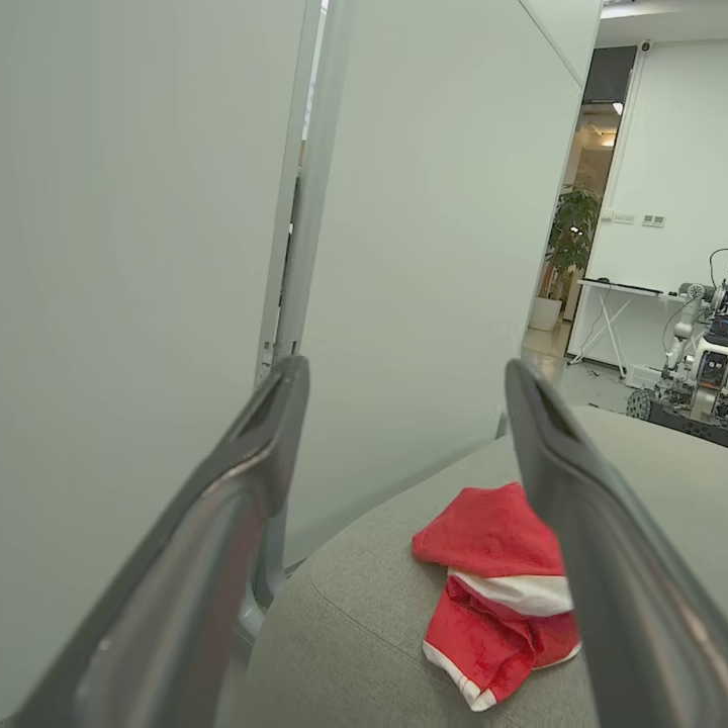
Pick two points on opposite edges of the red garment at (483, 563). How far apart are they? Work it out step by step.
True span ≈ 18.1 cm
Opposite edges: (467, 488), (512, 692)
Span in pixels = sqrt((512 - 467)^2 + (692 - 488)^2) = 209 px
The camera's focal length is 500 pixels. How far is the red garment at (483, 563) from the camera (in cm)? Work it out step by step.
Depth = focal length * true span / span in pixels = 500 * 18.1 / 209 = 43.3 cm
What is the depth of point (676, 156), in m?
3.459
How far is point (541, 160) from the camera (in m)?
1.315
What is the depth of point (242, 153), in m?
0.596
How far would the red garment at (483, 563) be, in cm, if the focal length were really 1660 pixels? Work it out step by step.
Depth = focal length * true span / span in pixels = 1660 * 18.1 / 209 = 143.8 cm
